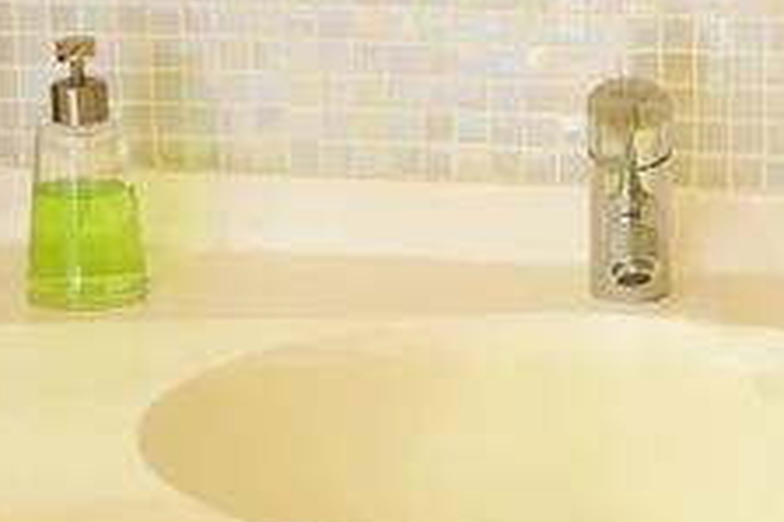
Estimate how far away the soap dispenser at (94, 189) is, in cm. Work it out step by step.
Edge pixels: (87, 36), (85, 311)
True span ≈ 18.4 cm
Span in pixels = √((87 - 85)² + (311 - 36)²) = 275 px
Focal length ≈ 2890 px
Distance from the camera = focal length · true span / span in pixels = 2890 · 18.4 / 275 = 193.4 cm
